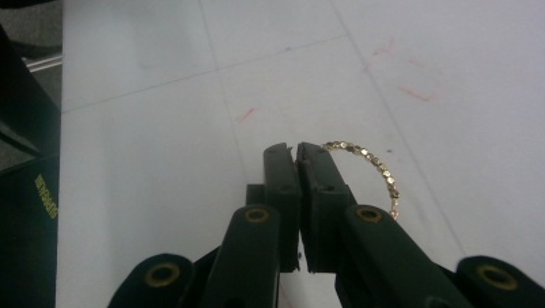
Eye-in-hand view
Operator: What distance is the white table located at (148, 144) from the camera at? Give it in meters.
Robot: 0.176 meters
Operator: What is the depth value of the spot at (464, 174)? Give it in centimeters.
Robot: 15.8 centimeters
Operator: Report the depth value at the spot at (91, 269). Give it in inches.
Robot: 5.9 inches
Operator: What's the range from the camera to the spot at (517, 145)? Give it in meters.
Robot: 0.162 meters
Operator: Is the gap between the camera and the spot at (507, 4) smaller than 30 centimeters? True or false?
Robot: true
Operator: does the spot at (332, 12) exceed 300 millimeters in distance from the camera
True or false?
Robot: false
